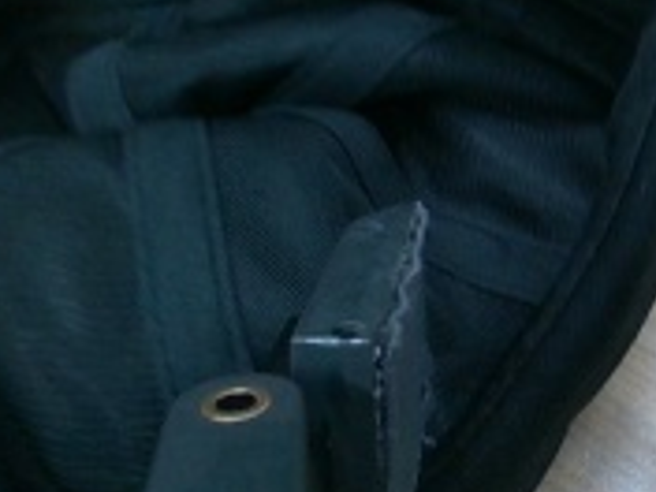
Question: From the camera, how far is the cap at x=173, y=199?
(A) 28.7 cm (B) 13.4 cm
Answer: (B)

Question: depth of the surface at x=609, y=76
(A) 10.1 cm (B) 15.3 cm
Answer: (B)

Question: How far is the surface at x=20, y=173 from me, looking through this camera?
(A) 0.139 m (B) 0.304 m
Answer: (A)

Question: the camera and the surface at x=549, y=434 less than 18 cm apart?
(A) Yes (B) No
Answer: (A)

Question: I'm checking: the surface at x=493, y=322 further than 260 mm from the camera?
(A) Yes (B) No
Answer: (B)

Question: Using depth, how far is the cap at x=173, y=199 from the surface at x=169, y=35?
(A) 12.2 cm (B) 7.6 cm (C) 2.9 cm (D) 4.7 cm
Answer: (B)

